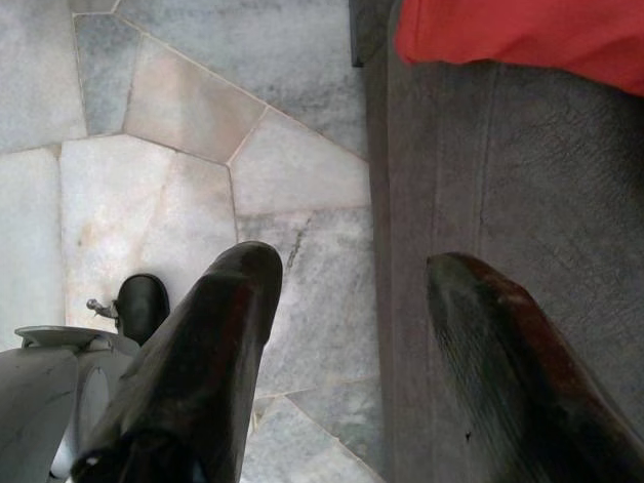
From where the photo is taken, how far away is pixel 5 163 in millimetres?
591

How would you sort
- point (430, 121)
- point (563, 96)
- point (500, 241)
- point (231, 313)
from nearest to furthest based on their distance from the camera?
point (231, 313) < point (563, 96) < point (500, 241) < point (430, 121)

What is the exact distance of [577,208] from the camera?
0.260m

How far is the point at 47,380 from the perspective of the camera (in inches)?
9.39

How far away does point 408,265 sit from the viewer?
37.8 cm

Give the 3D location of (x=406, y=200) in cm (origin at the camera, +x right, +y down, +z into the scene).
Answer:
(7.7, -3.7, 37.5)

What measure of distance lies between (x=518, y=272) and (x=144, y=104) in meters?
0.573

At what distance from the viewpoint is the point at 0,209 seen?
59.1 cm

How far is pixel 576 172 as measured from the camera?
0.844 feet

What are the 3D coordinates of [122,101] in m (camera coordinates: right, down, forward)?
(-0.298, -0.210, 0.617)

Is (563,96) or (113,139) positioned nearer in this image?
(563,96)

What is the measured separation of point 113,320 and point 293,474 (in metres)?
0.386

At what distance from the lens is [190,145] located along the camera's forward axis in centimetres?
63.5

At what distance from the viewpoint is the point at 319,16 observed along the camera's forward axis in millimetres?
666

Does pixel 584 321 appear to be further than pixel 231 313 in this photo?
Yes

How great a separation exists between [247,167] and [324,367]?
0.354m

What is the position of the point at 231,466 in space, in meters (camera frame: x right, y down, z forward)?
(-0.015, 0.038, 0.070)

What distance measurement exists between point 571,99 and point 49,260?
662 millimetres

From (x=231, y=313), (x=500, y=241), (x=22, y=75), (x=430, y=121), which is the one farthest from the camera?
(x=22, y=75)

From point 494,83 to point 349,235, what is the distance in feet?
1.453

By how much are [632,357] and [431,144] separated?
0.200 metres

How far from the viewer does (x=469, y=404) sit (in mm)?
77
